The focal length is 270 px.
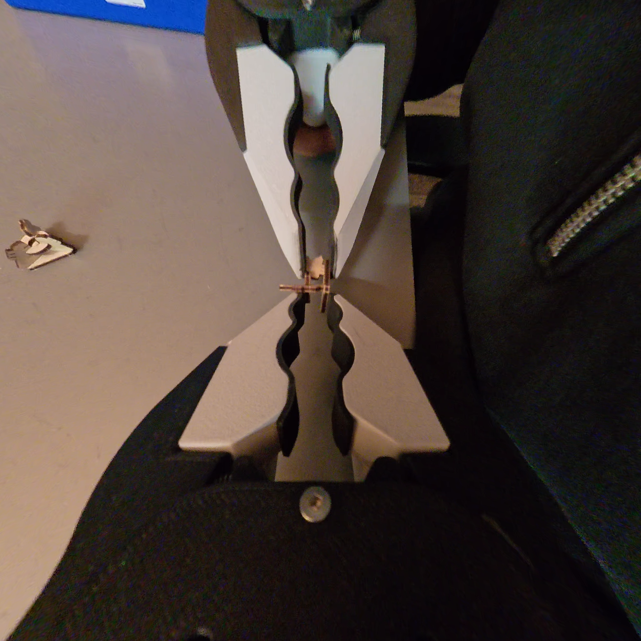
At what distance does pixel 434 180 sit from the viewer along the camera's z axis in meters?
0.310

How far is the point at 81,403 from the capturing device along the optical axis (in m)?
0.149

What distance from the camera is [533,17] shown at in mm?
109

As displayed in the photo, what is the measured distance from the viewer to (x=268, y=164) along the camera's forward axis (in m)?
0.127

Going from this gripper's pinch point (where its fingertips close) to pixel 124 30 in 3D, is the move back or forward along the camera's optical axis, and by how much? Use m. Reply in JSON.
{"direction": "forward", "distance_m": 0.127}

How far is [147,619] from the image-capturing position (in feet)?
0.124

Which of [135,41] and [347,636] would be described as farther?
[135,41]

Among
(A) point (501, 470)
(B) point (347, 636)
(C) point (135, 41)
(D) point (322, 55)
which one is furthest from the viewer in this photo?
(C) point (135, 41)

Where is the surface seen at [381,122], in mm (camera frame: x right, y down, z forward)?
(28, -91, 123)

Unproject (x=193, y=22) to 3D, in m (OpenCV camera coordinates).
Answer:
(-0.129, -0.303, 0.273)

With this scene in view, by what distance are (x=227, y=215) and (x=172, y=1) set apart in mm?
249

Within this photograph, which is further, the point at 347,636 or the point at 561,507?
the point at 561,507

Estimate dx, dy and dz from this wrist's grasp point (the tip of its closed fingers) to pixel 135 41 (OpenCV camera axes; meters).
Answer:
(-0.188, -0.269, 0.121)

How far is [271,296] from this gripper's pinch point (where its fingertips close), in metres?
0.042

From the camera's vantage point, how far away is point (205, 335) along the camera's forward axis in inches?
6.59

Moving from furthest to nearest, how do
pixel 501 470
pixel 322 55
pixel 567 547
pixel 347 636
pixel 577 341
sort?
1. pixel 322 55
2. pixel 567 547
3. pixel 577 341
4. pixel 501 470
5. pixel 347 636

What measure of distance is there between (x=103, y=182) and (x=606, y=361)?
0.303m

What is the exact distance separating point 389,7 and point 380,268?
124 mm

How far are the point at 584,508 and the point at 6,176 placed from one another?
0.375m

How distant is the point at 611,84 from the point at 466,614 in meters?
0.140

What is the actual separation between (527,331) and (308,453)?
0.385 ft

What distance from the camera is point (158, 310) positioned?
171 mm

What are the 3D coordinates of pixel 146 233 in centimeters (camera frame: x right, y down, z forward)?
(-12.4, -6.2, 19.2)

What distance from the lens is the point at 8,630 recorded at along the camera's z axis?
0.374 ft

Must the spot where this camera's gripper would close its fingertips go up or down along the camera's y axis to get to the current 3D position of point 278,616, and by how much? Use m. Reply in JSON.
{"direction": "down", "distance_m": 0.057}

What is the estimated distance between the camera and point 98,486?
0.199ft
